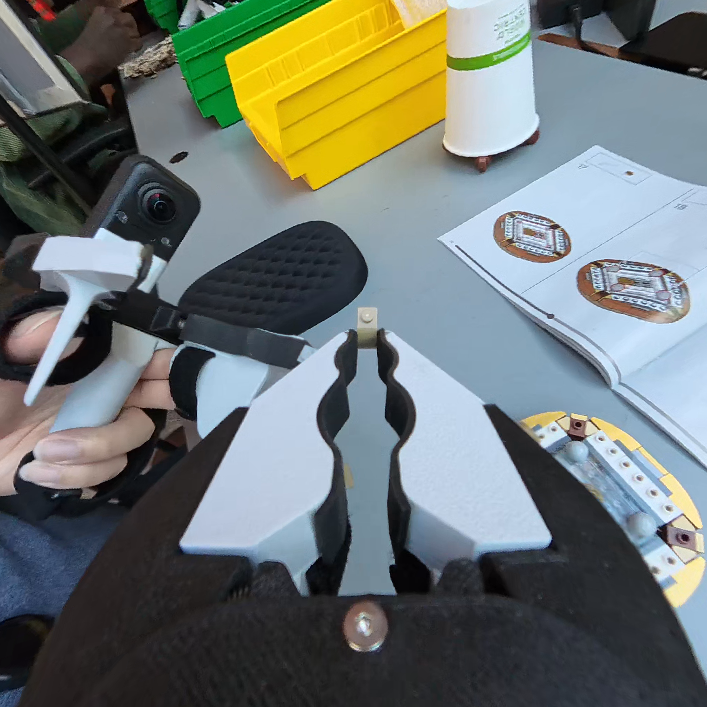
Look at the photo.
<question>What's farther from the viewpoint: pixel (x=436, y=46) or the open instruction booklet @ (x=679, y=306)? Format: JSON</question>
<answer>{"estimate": "pixel (x=436, y=46)"}</answer>
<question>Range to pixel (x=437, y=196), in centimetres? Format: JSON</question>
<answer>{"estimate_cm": 38.0}</answer>
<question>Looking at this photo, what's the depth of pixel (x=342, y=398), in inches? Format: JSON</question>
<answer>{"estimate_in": 4.3}</answer>
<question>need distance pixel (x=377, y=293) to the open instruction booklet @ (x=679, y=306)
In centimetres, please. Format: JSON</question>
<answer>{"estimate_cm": 21.0}</answer>
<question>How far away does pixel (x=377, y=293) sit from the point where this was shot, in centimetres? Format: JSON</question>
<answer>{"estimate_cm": 32.8}</answer>
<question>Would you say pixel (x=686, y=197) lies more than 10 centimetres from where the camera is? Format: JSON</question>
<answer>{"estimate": true}</answer>
